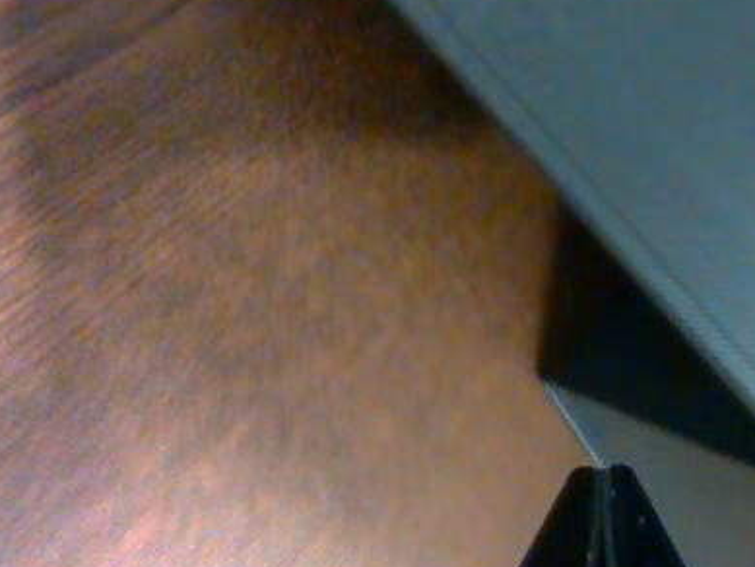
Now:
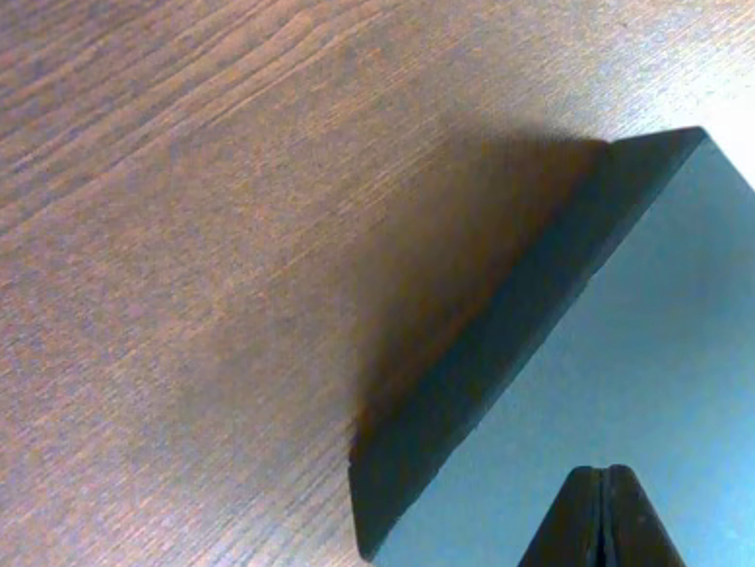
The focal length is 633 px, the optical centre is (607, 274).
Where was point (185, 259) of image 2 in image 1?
[323, 217]
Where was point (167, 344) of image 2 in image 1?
[301, 393]
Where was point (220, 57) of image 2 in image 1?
out of view
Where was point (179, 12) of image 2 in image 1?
out of view
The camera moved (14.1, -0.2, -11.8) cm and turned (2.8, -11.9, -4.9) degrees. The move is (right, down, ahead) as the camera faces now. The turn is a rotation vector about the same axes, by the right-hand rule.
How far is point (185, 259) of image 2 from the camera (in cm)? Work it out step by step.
In image 1: (323, 217)
Lens distortion: small
With the camera's turn undone = (323, 217) rotated by (-2.8, 11.9, 4.9) degrees = (474, 234)
Shift in x = 474 - 185 = 289 px
Pixels from centre = 474 - 607 = -133 px
Depth = (focal length * move right - pixels from centre * move ahead) / shift = (633 * 14.1 - (-133) * (-11.8)) / 289 = (8925.3 - 1569.4) / 289 = 7355.9 / 289 = 25.5 cm
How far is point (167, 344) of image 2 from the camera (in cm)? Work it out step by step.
In image 1: (301, 393)
Lens distortion: small
With the camera's turn undone = (301, 393) rotated by (-2.8, 11.9, 4.9) degrees = (439, 396)
Shift in x = 439 - 167 = 272 px
Pixels from centre = 439 - 607 = -168 px
Depth = (focal length * move right - pixels from centre * move ahead) / shift = (633 * 14.1 - (-168) * (-11.8)) / 272 = (8925.3 - 1982.4) / 272 = 6942.9 / 272 = 25.5 cm
